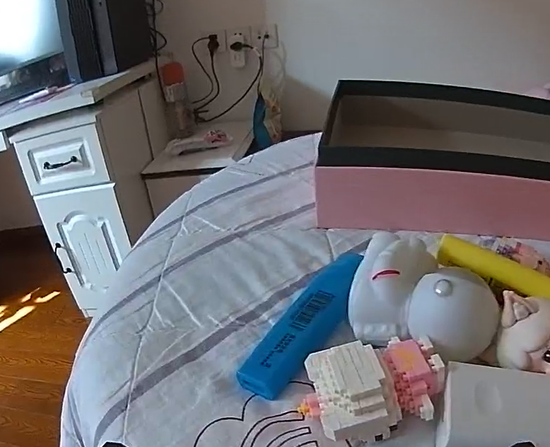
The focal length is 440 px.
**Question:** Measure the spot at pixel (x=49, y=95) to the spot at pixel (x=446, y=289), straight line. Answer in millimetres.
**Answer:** around 1277 millimetres

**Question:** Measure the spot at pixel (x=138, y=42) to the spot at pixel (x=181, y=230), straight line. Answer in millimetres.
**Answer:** around 1188 millimetres

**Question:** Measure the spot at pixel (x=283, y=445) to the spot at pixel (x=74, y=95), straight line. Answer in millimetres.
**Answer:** around 1084 millimetres

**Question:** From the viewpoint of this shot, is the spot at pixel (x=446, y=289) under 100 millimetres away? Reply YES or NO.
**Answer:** NO

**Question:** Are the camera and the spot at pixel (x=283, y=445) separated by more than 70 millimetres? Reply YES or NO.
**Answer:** YES

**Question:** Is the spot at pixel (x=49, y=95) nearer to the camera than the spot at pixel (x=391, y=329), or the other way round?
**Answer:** the spot at pixel (x=391, y=329)

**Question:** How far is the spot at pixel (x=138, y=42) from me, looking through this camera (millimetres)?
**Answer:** around 1274 millimetres

